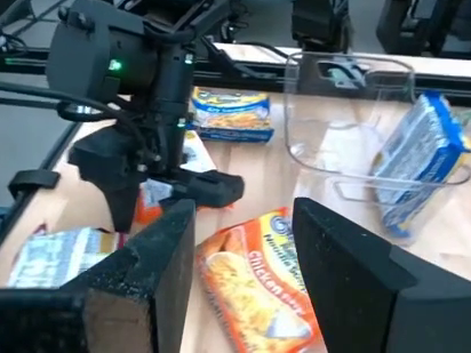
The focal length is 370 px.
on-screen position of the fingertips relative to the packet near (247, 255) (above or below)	above
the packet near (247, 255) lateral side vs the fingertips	right
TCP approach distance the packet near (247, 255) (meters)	0.194
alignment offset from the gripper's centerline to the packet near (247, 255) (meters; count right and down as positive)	0.026, 0.159
